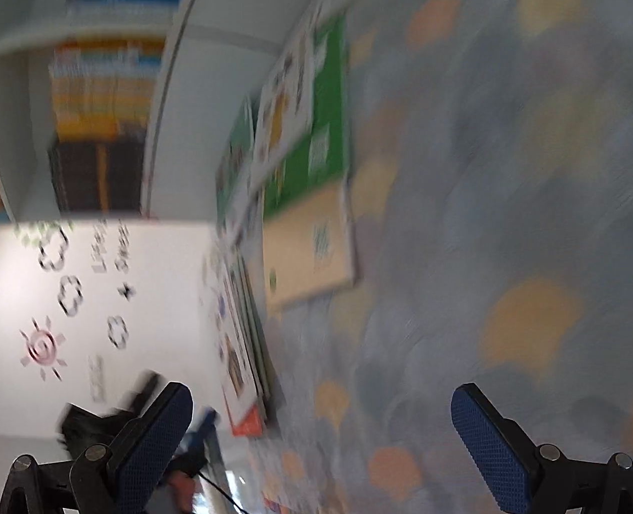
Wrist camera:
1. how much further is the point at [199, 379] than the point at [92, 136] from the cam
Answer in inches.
42.1 inches
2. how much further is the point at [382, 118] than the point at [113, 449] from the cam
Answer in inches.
6.1 inches
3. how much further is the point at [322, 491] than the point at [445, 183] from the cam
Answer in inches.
3.7 inches
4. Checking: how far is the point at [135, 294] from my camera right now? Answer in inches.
63.6 inches
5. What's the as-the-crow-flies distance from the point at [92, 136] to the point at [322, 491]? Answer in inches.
28.6 inches
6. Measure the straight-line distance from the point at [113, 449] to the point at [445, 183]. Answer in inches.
7.7 inches
